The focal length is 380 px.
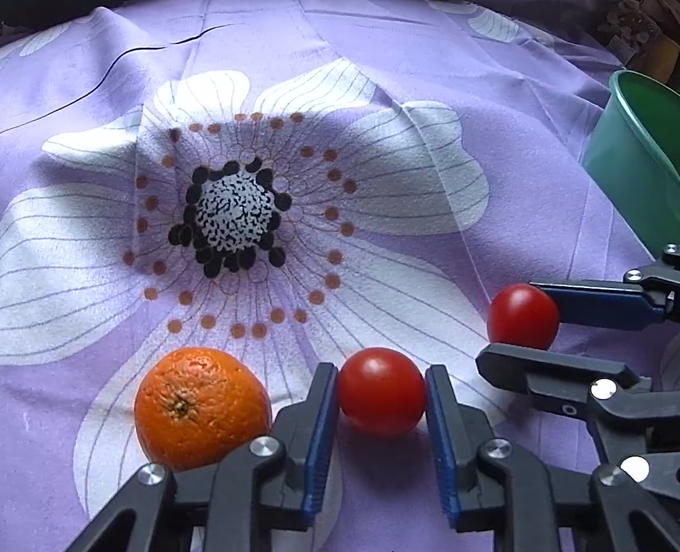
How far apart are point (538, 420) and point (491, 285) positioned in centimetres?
6.1

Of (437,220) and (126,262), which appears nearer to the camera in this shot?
(126,262)

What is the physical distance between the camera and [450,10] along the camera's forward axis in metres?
0.370

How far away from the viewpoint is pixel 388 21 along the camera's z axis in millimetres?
313

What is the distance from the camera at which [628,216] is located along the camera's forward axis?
153mm

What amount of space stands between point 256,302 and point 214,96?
4.45 inches

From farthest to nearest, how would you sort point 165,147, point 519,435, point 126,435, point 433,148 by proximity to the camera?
1. point 433,148
2. point 165,147
3. point 519,435
4. point 126,435

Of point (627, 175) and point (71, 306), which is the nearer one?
point (71, 306)

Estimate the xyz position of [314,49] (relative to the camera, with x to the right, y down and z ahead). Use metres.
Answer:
(-0.022, -0.161, 0.236)

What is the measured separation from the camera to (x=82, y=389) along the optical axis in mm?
102

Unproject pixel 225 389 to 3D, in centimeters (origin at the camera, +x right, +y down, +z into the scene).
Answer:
(-3.1, 3.0, 9.4)

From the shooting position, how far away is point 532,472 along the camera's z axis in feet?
0.209

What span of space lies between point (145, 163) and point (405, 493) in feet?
0.532

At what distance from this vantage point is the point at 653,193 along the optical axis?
0.132 meters

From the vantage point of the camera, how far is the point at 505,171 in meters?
0.171

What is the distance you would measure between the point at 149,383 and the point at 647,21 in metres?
0.722

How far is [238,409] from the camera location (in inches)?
3.64

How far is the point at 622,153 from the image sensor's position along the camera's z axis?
0.151 metres

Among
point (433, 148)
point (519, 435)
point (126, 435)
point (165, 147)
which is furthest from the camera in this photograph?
point (433, 148)

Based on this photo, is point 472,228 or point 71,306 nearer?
point 71,306

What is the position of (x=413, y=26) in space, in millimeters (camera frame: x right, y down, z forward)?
(66, -249, 314)

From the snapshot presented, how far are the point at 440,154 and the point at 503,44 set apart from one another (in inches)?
10.92

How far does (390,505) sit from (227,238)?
0.114m
